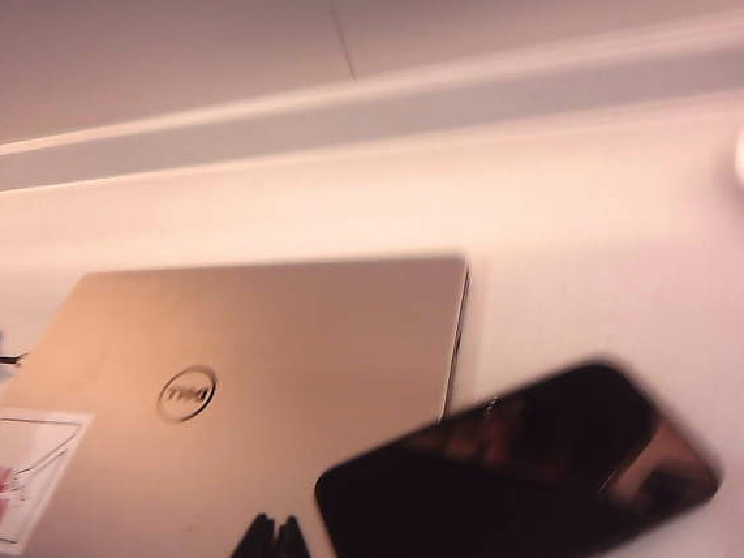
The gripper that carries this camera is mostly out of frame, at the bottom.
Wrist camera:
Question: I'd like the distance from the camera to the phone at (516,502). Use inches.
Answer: ~10.3 inches

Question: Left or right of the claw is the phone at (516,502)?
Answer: right

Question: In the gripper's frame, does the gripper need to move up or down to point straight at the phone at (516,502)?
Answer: down

